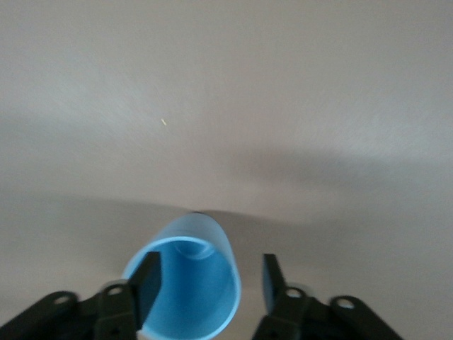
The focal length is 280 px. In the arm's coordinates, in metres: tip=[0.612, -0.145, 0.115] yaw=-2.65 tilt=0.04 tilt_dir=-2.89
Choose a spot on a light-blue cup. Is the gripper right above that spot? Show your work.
Light-blue cup: pixel (195, 304)
Spot straight below the gripper: (214, 234)
Error right in the picture ≈ -0.016 m
Error up in the picture ≈ -0.051 m
Picture right, in the arm's axes = (cos(yaw), sin(yaw)) = (cos(-2.65), sin(-2.65)) = (-0.882, -0.472)
Picture up, in the arm's axes = (-sin(yaw), cos(yaw)) = (0.472, -0.882)
Move = error right × picture right + error up × picture up = -0.016 × (-0.882, -0.472) + (-0.051) × (0.472, -0.882) = (-0.010, 0.053) m
Target = tip + move = (0.612, -0.145) + (-0.010, 0.053) = (0.602, -0.092) m
Distance to move = √((-0.010)² + 0.053²) = 0.054 m
Lined up (within 0.02 m)? 0.054 ≥ 0.02, so no
